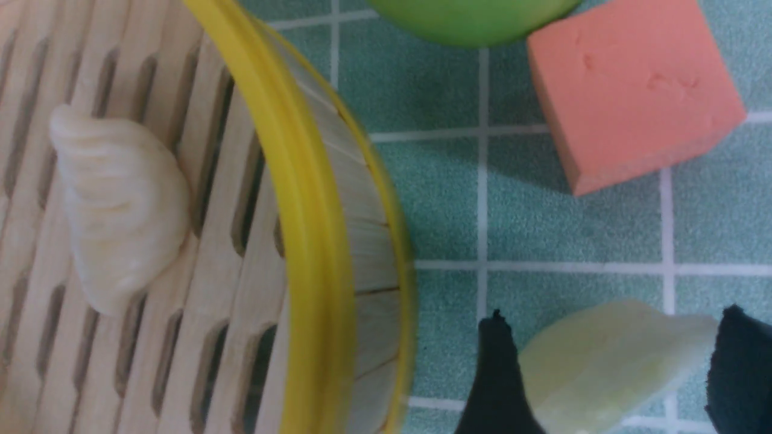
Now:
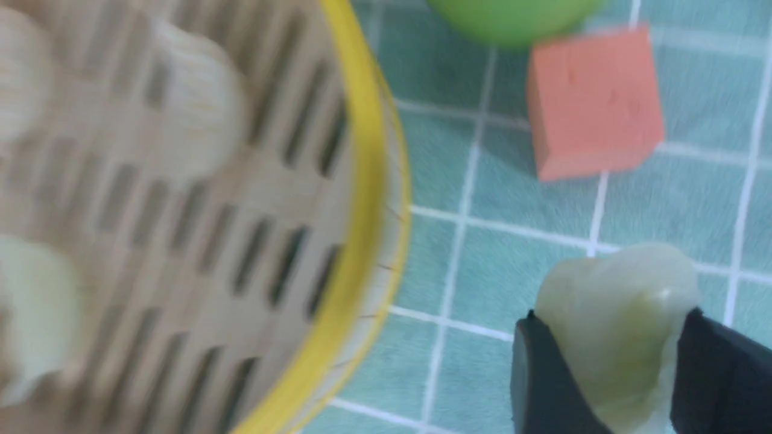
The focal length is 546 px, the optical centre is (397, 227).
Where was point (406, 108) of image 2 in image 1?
[387, 141]
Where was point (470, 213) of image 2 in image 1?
[491, 256]
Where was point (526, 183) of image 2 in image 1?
[559, 202]
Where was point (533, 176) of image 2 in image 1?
[566, 191]
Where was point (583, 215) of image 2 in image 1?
[647, 231]
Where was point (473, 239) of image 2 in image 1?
[501, 289]
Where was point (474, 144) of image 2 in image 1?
[480, 168]
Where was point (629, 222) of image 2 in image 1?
[714, 228]
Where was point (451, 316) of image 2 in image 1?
hidden
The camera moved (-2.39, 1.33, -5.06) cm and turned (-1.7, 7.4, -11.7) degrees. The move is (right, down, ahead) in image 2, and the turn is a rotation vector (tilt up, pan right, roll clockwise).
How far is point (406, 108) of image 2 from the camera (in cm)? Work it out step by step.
Same point in image 1: (387, 141)
Lens distortion: small
Corrected for the turn = (387, 141) rotated by (1.7, -7.4, 11.7) degrees = (336, 116)
Disparity in x = 336 - 406 = -70 px
Pixels from centre = 336 - 397 = -61 px
Depth = (focal length * move right - pixels from centre * move ahead) / disparity = (546 * (-2.39) - (-61) * (-5.06)) / (-70) = (-1304.94 - 308.66) / (-70) = -1613.6 / (-70) = 23.1 cm
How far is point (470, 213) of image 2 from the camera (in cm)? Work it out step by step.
Same point in image 1: (491, 256)
Lens distortion: small
Corrected for the turn = (491, 256) rotated by (1.7, -7.4, 11.7) degrees = (414, 251)
Disparity in x = 414 - 470 = -56 px
Pixels from centre = 414 - 397 = 17 px
Depth = (focal length * move right - pixels from centre * move ahead) / disparity = (546 * (-2.39) - 17 * (-5.06)) / (-56) = (-1304.94 - (-86.02)) / (-56) = -1218.92 / (-56) = 21.8 cm
